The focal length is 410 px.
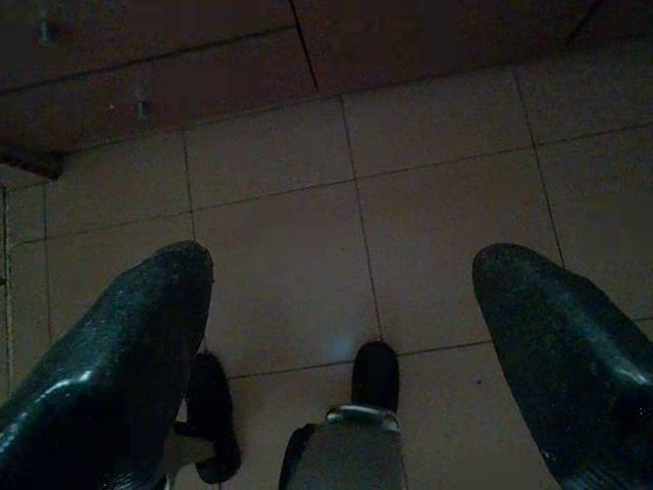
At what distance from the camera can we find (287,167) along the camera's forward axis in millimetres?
703

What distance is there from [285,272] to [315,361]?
153 mm

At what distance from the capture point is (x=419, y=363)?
0.65m

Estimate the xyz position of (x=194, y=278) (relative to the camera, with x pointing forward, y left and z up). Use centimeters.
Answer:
(8.1, 2.6, -0.7)

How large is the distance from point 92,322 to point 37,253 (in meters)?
0.84

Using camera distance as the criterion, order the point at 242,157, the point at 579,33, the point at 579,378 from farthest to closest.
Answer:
the point at 242,157, the point at 579,33, the point at 579,378

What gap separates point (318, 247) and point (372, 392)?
243mm

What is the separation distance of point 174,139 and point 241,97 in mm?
179

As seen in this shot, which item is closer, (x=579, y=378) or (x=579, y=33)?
(x=579, y=378)

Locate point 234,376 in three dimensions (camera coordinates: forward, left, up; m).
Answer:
(0.679, 0.152, -0.224)

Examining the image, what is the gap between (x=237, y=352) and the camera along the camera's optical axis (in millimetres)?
674

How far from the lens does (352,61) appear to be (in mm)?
579

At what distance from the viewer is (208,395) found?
672 mm

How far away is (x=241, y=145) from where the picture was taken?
717mm

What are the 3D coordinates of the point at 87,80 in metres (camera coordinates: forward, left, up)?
(0.537, 0.313, 0.209)

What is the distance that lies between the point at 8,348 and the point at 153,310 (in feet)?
2.84

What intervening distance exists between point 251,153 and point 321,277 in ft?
0.81

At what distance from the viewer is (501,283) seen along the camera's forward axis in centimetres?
8.6

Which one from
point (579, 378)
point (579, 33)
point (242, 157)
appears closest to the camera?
point (579, 378)

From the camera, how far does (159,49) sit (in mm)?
497

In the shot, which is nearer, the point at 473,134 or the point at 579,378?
the point at 579,378

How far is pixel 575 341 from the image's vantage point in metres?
0.06

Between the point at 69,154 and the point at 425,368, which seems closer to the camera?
the point at 425,368
